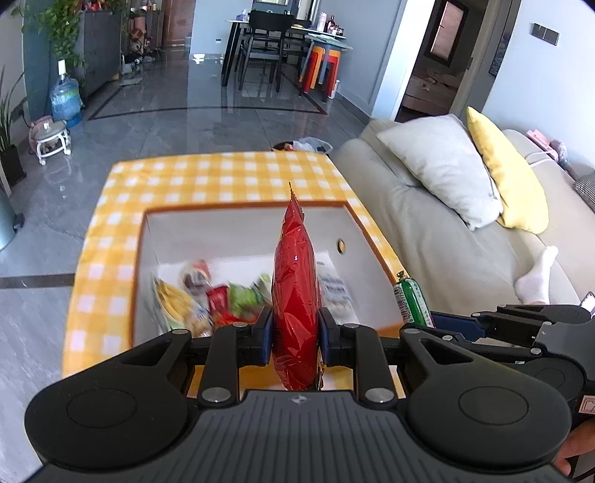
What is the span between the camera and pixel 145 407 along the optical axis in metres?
0.050

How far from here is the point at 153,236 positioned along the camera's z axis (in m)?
0.353

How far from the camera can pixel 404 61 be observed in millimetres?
1804

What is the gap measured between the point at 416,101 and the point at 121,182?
334.2 cm

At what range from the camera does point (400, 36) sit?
1.633 metres

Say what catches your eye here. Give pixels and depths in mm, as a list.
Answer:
- orange box (372, 278): 369 mm
- red snack bag (296, 294): 124 mm
- yellow-and-white checked cloth (112, 238): 411 mm

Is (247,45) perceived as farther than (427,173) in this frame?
Yes

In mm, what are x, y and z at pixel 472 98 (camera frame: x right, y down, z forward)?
(1737, -1510, 2080)

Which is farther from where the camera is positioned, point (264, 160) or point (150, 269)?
point (264, 160)

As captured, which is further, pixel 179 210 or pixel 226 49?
pixel 226 49

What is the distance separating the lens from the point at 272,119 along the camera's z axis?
1974 mm

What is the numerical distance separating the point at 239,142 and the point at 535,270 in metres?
1.638

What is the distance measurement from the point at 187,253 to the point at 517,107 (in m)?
1.623

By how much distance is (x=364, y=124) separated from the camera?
7.497 feet

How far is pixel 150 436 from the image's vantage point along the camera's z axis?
41 millimetres

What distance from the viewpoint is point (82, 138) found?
138.5cm

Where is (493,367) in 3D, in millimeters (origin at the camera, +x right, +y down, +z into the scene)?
(56, 34, 61)

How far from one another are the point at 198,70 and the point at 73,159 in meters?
2.439
